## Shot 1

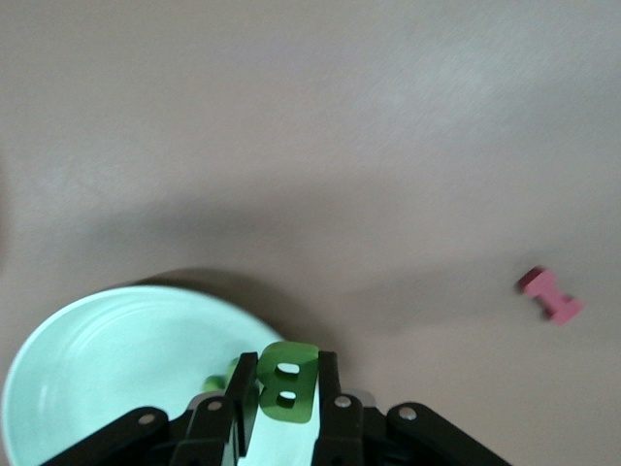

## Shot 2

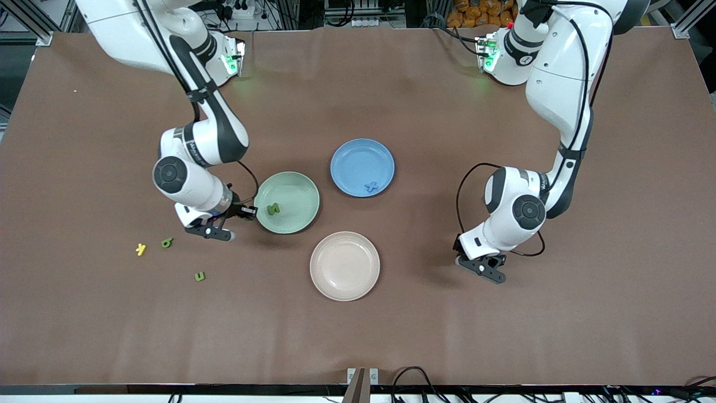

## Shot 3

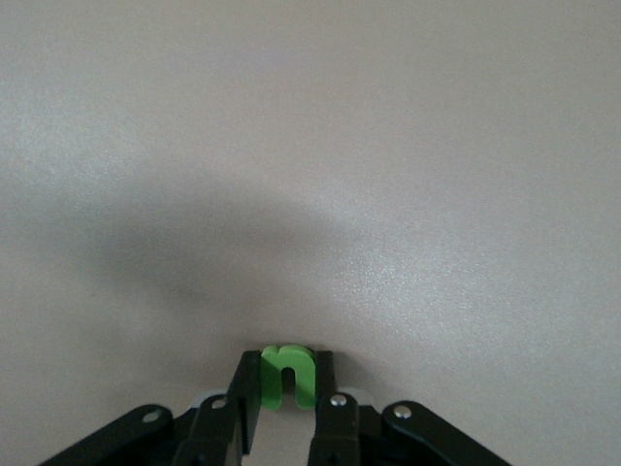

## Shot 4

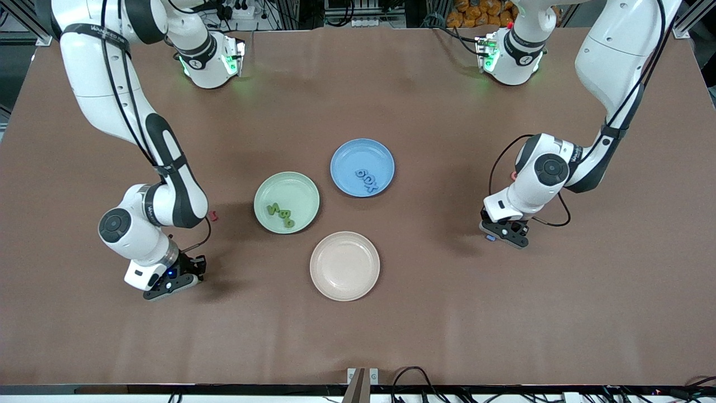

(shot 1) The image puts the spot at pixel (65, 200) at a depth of 22.2 cm.
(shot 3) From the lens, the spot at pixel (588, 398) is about 16.3 cm away.
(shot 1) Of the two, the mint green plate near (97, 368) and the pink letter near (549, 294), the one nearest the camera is the pink letter.
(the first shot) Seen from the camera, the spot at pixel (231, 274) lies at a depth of 22.3 cm.
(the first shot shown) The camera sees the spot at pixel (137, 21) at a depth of 19.8 cm.
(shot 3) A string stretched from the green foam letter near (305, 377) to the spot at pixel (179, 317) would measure 5.9 cm.
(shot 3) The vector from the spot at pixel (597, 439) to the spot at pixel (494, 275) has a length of 8.3 cm.
